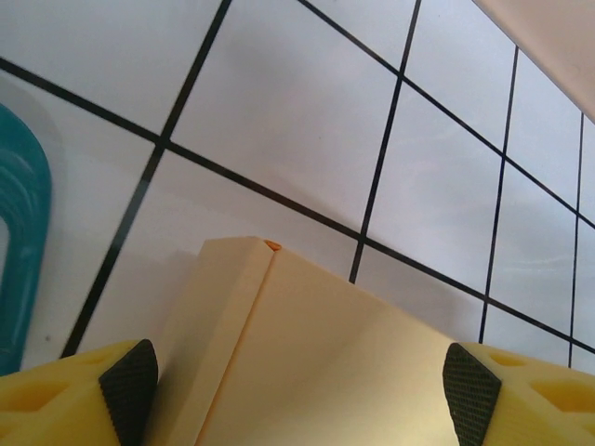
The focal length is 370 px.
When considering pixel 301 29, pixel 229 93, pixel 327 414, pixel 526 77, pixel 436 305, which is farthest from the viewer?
pixel 526 77

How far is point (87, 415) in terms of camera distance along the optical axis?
0.217ft

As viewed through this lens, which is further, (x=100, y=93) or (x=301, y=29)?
(x=301, y=29)

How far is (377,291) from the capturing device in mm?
180

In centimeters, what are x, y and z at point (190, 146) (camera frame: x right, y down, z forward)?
(-4.1, -3.1, 14.3)

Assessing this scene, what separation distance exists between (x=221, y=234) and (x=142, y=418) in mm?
73

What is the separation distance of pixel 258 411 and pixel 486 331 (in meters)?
0.18

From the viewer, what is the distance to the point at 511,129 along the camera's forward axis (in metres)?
0.26

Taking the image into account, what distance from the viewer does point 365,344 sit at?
0.11 meters

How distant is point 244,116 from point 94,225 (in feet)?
0.24

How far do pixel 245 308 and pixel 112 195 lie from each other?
0.231 ft

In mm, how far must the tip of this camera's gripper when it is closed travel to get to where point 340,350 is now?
17

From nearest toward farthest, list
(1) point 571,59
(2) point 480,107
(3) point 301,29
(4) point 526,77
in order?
(3) point 301,29 < (2) point 480,107 < (4) point 526,77 < (1) point 571,59

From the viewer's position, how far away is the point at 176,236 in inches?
5.36

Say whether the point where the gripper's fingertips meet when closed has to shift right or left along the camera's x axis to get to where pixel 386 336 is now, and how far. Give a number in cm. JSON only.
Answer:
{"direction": "right", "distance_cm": 2.8}

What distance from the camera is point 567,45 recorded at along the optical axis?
299 millimetres

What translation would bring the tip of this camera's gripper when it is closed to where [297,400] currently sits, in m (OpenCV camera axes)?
(-0.001, 0.012, 0.003)

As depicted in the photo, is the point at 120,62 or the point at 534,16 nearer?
the point at 120,62

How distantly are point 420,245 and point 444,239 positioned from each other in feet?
0.07

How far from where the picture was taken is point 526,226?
0.826 ft

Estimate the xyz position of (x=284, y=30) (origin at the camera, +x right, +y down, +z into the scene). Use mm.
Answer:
(-5, -92, 173)

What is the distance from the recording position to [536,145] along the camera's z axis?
27.3cm

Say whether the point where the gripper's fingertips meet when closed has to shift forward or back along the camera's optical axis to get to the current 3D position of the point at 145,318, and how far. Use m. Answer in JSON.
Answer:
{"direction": "forward", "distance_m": 0.034}

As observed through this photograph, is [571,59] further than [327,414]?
Yes

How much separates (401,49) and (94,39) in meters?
0.16

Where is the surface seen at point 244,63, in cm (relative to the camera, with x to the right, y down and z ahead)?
(-2.3, -7.0, 16.0)

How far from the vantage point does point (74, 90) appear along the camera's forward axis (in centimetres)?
12.6
